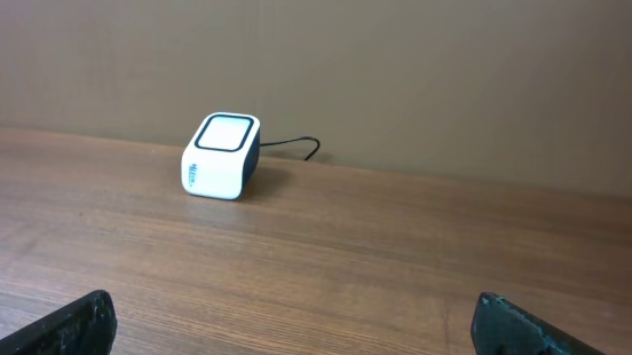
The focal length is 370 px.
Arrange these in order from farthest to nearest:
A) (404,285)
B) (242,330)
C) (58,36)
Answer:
(58,36) → (404,285) → (242,330)

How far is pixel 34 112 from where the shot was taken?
721 mm

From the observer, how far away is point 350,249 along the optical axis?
43.1cm

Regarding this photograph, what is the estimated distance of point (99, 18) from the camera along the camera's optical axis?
61.9cm

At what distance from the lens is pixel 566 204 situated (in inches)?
22.14

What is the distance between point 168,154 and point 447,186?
47.4cm

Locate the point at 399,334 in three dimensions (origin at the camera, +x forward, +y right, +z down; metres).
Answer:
(0.325, 0.071, 0.136)

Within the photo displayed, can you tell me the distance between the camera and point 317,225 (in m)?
0.471

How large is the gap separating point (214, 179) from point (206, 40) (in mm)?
258

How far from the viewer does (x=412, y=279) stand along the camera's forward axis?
39.1 centimetres

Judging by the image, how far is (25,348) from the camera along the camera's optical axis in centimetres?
6.2

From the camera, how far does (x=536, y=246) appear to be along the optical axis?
45.9 cm

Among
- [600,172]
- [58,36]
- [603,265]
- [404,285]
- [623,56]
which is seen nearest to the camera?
[404,285]

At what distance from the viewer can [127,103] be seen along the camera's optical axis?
26.73 inches

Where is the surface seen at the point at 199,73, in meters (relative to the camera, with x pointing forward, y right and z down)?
(0.633, -0.203, -0.180)

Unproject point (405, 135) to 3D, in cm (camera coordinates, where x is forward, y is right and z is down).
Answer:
(62.0, 14.7, -6.9)

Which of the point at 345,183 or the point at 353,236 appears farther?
the point at 345,183

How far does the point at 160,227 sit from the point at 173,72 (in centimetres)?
32.2

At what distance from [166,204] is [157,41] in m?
0.308

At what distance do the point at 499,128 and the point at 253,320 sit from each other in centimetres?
47.5

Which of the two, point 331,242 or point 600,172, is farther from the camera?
point 600,172

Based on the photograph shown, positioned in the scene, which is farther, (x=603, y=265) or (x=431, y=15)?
(x=431, y=15)

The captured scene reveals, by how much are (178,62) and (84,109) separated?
23.7cm
